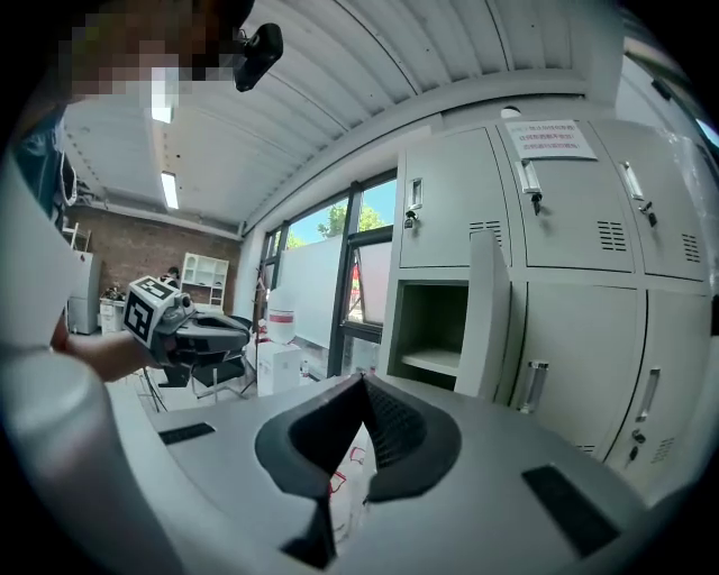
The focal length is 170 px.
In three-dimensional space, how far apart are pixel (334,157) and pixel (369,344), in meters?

Looks like 1.927 m.

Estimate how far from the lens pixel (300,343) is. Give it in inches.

Approximately 87.4 in.

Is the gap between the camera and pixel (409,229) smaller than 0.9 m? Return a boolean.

True

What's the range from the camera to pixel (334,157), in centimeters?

Its depth is about 151.0 cm.

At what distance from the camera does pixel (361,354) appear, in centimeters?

160.3 cm, roughly.

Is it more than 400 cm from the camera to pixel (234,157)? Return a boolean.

False

